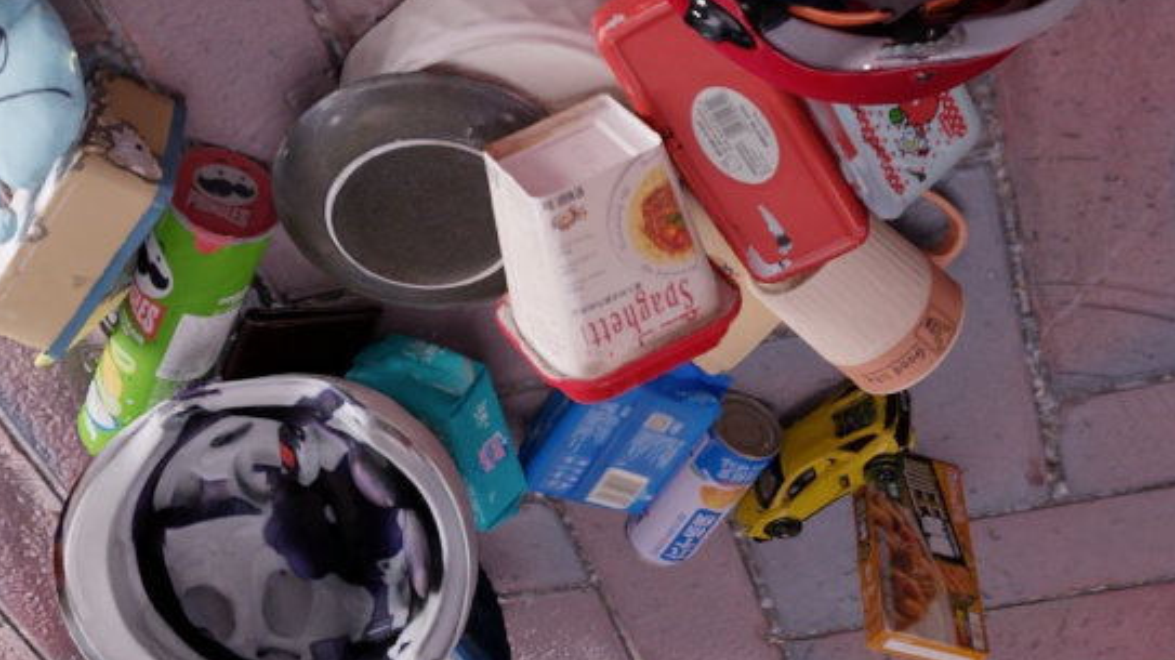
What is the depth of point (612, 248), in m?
0.991
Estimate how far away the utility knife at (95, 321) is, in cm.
121.1
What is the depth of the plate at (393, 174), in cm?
110.0
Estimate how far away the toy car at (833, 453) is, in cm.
128.5
